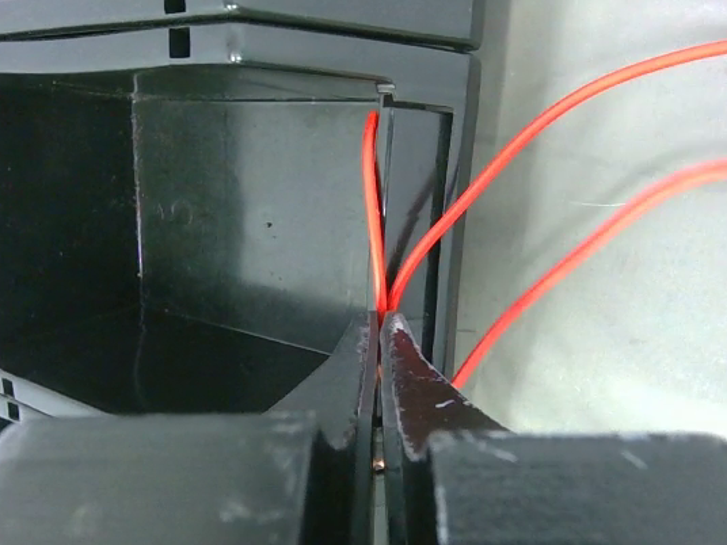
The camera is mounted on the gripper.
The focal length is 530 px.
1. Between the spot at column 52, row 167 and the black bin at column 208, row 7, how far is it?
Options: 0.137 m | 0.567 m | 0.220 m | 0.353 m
0.137 m
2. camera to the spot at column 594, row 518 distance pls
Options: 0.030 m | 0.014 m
0.030 m
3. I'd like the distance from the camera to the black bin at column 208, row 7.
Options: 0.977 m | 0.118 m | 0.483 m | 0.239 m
0.118 m
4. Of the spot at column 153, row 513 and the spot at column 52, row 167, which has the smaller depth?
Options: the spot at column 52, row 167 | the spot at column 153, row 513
the spot at column 153, row 513
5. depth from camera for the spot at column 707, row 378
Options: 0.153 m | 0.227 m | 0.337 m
0.153 m
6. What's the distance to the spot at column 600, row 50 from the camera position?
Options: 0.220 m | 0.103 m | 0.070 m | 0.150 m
0.150 m
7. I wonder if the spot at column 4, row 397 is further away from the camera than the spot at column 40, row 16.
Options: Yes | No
Yes
